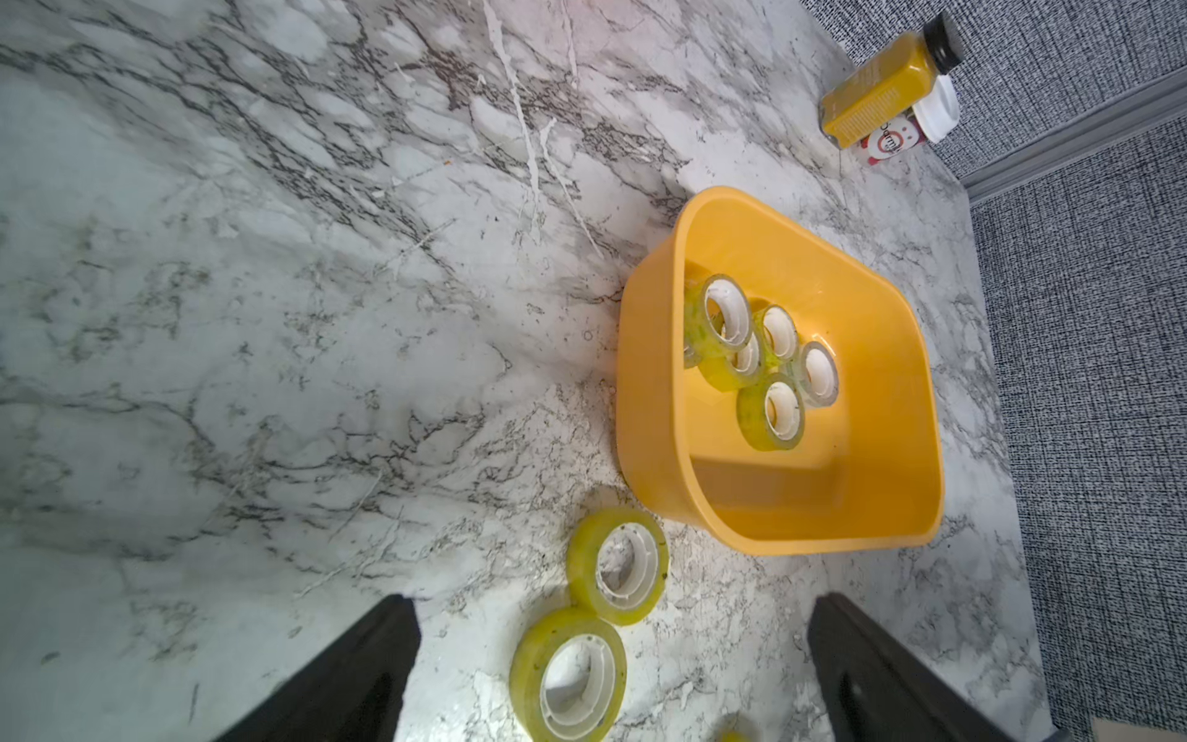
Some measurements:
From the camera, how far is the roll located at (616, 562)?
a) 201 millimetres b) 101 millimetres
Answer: a)
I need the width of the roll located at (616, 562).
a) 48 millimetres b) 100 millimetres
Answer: a)
